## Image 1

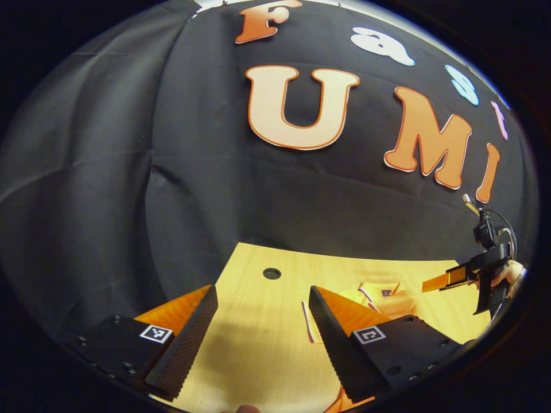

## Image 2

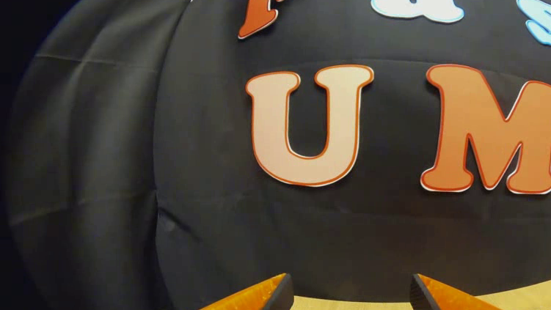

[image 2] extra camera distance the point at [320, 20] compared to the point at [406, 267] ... 9 centimetres
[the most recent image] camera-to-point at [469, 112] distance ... 34 centimetres
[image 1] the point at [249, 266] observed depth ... 55 centimetres
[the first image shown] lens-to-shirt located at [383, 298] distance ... 38 centimetres
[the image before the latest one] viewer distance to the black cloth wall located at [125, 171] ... 34 centimetres
